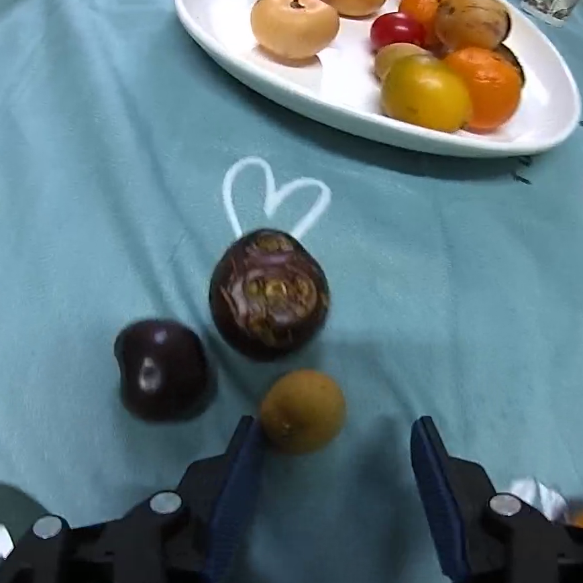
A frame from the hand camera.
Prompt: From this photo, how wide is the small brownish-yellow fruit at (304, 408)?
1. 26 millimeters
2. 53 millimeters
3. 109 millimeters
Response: 1. 26 millimeters

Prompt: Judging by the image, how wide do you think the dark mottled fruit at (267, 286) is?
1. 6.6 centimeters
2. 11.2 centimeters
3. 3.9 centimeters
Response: 3. 3.9 centimeters

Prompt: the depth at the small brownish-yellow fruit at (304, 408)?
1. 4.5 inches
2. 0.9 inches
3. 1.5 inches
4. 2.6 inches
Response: 1. 4.5 inches

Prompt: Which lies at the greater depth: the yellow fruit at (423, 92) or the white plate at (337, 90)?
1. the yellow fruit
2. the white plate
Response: 2. the white plate

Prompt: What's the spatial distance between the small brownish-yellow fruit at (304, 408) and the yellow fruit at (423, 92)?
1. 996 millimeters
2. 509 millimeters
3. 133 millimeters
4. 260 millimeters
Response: 3. 133 millimeters

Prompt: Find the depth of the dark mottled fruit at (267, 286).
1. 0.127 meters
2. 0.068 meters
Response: 1. 0.127 meters

